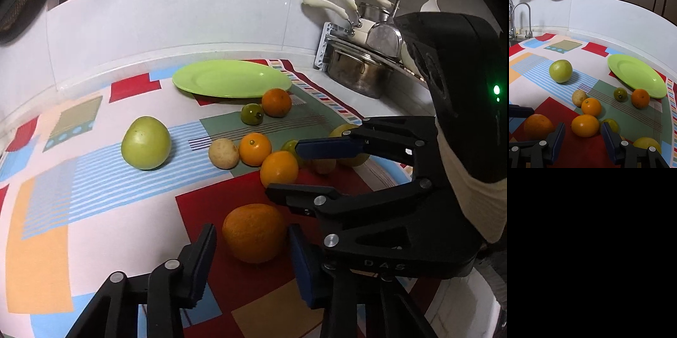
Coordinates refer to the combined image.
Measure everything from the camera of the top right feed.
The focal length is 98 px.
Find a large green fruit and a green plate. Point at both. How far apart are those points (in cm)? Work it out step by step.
Large green fruit: at (560, 71), depth: about 17.8 cm
Green plate: at (638, 74), depth: about 28.1 cm
Gap across the image: about 22.5 cm
Depth gap = 28.1 - 17.8 = 10.3 cm
Straight-line distance = sqrt(gap across the image^2 + depth gap^2) = sqrt(22.5^2 + 10.3^2) = 24.7 cm
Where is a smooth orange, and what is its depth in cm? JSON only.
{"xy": [585, 127], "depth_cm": 12.2}
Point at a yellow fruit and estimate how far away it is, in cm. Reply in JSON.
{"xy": [647, 143], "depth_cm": 9.8}
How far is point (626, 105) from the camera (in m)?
0.190
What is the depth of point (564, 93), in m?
0.191
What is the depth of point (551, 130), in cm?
11.6
